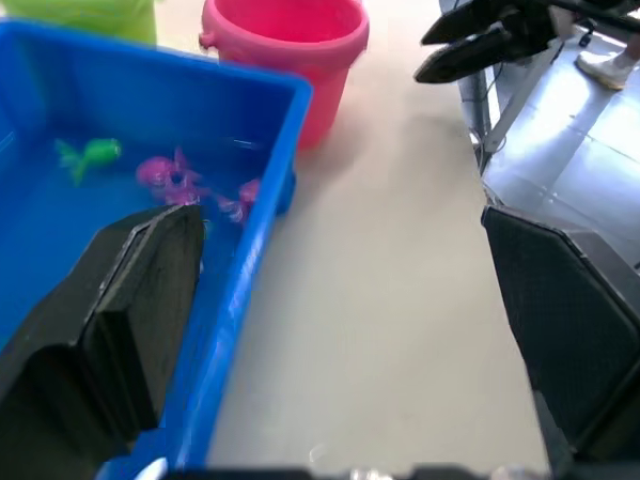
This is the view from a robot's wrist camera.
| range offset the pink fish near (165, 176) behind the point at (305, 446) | 0.052 m |
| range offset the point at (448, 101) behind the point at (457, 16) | 0.056 m |
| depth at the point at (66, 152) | 0.273 m |
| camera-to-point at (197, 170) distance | 0.280 m |
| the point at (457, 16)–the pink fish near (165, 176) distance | 0.282 m |
